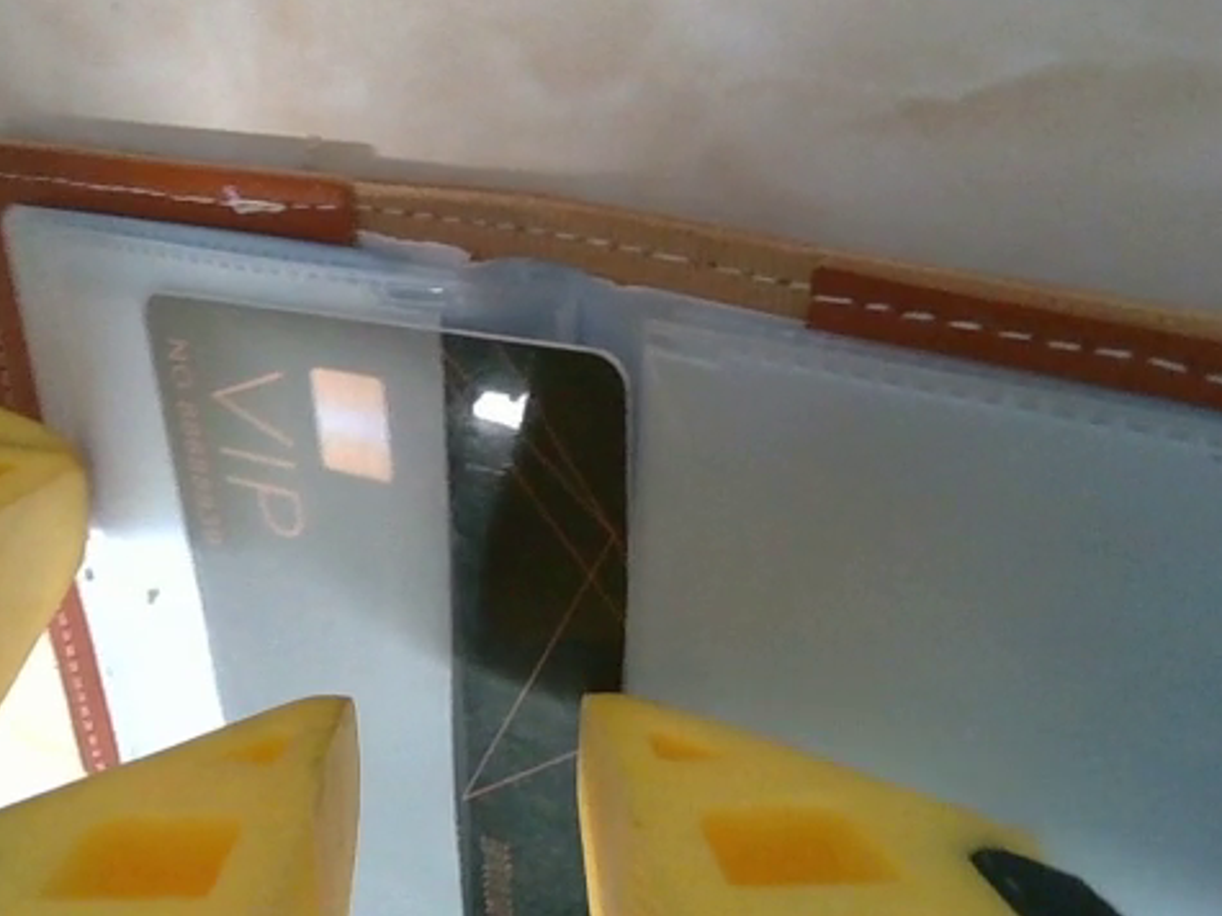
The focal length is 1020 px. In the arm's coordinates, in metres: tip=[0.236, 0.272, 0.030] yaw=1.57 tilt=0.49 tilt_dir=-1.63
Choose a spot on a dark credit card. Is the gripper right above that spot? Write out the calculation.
Dark credit card: pixel (531, 505)
Spot straight below the gripper: (529, 658)
Offset right in the image ≈ 0.000 m
Offset up in the image ≈ 0.019 m
Image right, in the arm's axes = (cos(yaw), sin(yaw)) = (cos(1.57), sin(1.57)) = (0.001, 1.000)
Image up, in the arm's axes = (-sin(yaw), cos(yaw)) = (-1.000, 0.001)
Move = offset right × image right + offset up × image up = 0.000 × (0.001, 1.000) + 0.019 × (-1.000, 0.001) = (-0.019, 0.000) m
New position = tip + move = (0.236, 0.272) + (-0.019, 0.000) = (0.217, 0.272) m
Distance to move = √((-0.019)² + 0.000²) = 0.019 m
Lined up (within 0.02 m)? 0.019 < 0.02, so yes
